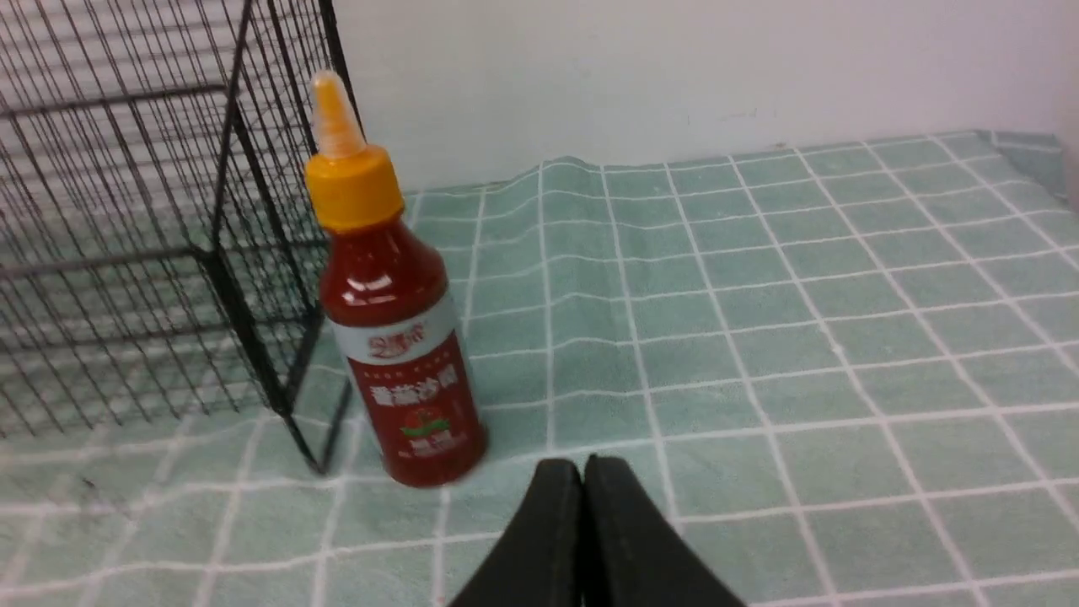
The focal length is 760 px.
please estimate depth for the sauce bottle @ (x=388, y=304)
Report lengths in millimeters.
290
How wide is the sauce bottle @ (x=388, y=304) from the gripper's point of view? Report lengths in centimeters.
4.8
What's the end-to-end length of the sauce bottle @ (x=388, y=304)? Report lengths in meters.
0.170
